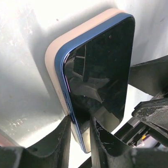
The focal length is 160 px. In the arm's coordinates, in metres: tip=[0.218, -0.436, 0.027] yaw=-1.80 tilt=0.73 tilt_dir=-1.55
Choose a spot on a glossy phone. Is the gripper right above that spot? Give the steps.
Glossy phone: at (101, 74)
Where the gripper would land: (80, 119)
Error right in the picture ≈ 0.016 m
Error up in the picture ≈ 0.045 m
Picture right, in the arm's axes = (cos(yaw), sin(yaw)) = (cos(-1.80), sin(-1.80)) = (-0.227, -0.974)
Picture up, in the arm's axes = (-sin(yaw), cos(yaw)) = (0.974, -0.227)
Move = error right * picture right + error up * picture up = 0.016 * (-0.227, -0.974) + 0.045 * (0.974, -0.227) = (0.040, -0.026) m
Goal = tip + move = (0.218, -0.436) + (0.040, -0.026) = (0.258, -0.462) m
Length of the move = sqrt(0.040^2 + (-0.026)^2) = 0.048 m
Lined up (within 0.02 m)? 0.048 >= 0.02, so no
